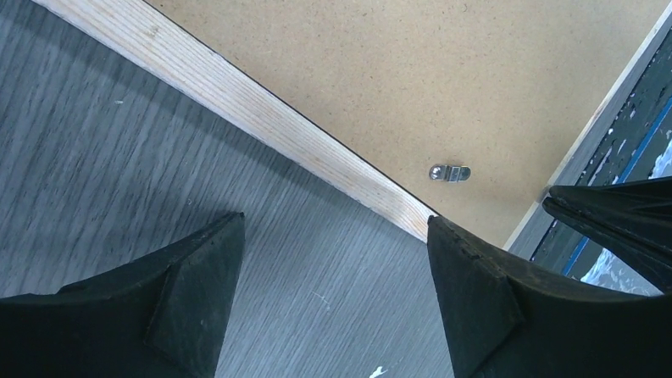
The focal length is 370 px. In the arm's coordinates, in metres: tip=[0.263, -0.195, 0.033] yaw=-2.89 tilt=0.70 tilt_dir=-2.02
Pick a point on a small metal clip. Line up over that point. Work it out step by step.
Small metal clip: pixel (449, 174)
Going straight down, the gripper lands at: (313, 202)
Gap right in the picture ≈ 0.061 m
Gap up in the picture ≈ 0.009 m
Picture right, in the arm's axes = (cos(yaw), sin(yaw)) = (cos(-2.89), sin(-2.89)) = (-0.969, -0.249)
Picture up, in the arm's axes = (-sin(yaw), cos(yaw)) = (0.249, -0.969)
Move = gap right × picture right + gap up × picture up = 0.061 × (-0.969, -0.249) + 0.009 × (0.249, -0.969) = (-0.057, -0.024) m
New position = tip + move = (0.263, -0.195) + (-0.057, -0.024) = (0.206, -0.219) m
Length of the move = √((-0.057)² + (-0.024)²) = 0.062 m
Lined up to begin with (within 0.02 m)? 0.062 ≥ 0.02, so no
